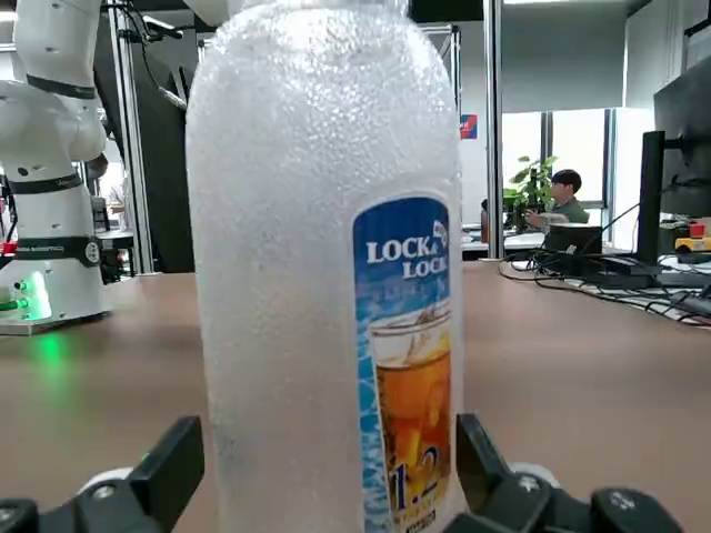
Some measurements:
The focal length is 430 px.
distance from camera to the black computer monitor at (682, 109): 884 mm.
